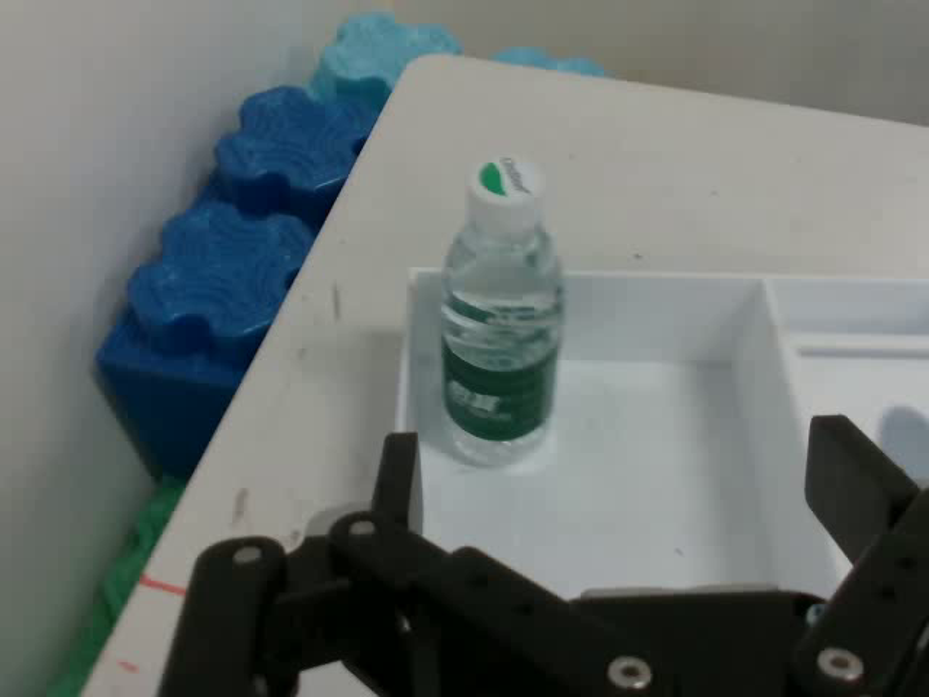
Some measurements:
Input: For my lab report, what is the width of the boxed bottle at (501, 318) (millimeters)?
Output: 58 millimeters
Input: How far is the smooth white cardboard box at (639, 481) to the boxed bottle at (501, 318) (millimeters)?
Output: 145 millimeters
